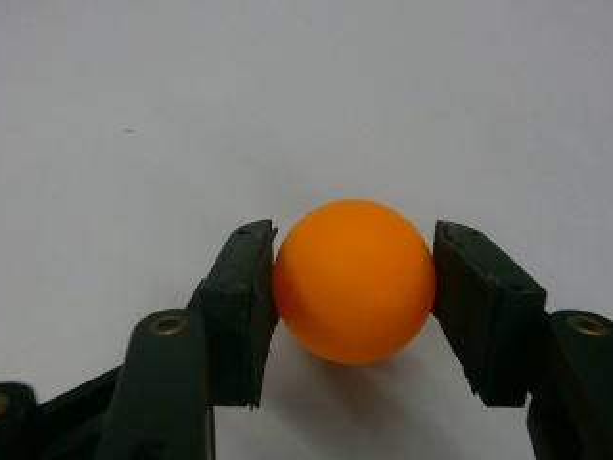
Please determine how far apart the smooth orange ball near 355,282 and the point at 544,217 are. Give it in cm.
11.6
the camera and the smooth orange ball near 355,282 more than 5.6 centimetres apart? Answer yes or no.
Yes
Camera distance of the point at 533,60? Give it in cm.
19.9
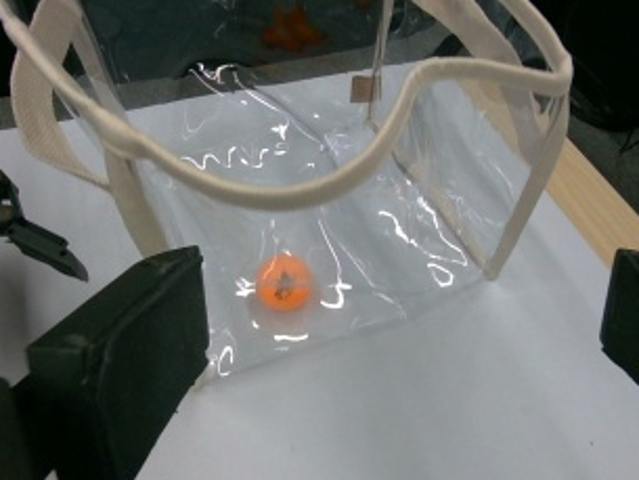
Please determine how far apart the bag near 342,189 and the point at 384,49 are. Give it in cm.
28.4
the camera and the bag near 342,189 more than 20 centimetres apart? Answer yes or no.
No
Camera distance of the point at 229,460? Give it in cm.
28.4
